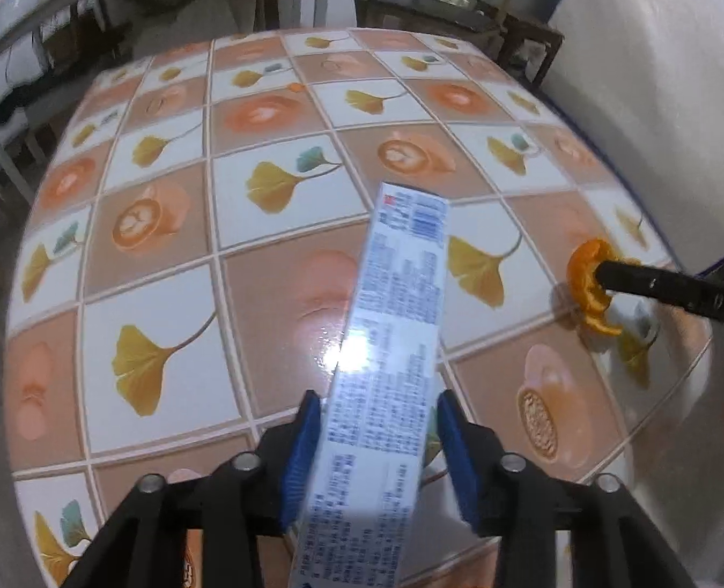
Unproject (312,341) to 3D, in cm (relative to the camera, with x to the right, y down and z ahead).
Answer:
(-2.4, 2.3, 15.8)

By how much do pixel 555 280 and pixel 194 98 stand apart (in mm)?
363

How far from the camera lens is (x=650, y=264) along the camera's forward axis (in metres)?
0.217

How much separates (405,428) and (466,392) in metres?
0.065

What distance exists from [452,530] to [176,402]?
145 millimetres

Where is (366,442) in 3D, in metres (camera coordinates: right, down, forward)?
(0.001, 0.047, 0.098)

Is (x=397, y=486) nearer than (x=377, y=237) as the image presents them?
Yes

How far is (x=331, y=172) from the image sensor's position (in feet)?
0.709

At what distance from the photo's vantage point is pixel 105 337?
144mm

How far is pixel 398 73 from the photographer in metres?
0.309

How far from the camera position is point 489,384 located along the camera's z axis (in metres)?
0.156

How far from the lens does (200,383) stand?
5.57 inches

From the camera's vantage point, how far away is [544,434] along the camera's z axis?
0.474 feet

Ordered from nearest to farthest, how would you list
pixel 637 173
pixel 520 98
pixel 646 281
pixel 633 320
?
pixel 646 281
pixel 633 320
pixel 520 98
pixel 637 173

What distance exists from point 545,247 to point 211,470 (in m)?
0.244

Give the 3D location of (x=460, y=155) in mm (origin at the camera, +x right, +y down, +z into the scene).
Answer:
(79, -114, 242)

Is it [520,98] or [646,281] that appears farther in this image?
[520,98]

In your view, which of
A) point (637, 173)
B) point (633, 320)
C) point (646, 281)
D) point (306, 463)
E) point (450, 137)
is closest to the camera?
point (306, 463)

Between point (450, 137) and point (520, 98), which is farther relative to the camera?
point (520, 98)

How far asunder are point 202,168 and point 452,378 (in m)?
0.219

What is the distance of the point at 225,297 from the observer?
16.4cm

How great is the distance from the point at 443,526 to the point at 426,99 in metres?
0.343

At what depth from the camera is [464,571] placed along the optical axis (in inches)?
4.26
